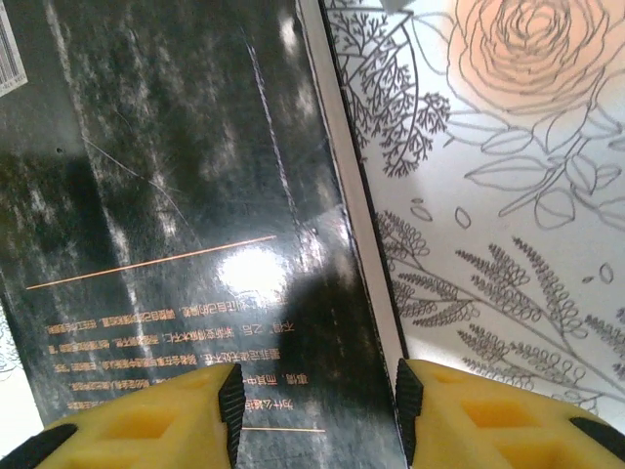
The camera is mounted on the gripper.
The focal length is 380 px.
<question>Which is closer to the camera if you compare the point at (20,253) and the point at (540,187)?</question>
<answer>The closer one is the point at (540,187).</answer>
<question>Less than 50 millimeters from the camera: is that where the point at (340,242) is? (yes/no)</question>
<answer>no</answer>
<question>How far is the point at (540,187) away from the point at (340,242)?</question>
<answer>Around 50 millimeters, point to point.</answer>
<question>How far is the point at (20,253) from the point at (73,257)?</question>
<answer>Best guess: 28 millimeters.</answer>
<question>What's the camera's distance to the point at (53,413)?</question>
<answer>I'd estimate 143 millimeters.</answer>
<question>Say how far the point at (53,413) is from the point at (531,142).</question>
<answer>Somewhere around 184 millimeters.</answer>
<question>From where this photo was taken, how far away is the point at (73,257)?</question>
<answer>That's 124 millimeters.</answer>
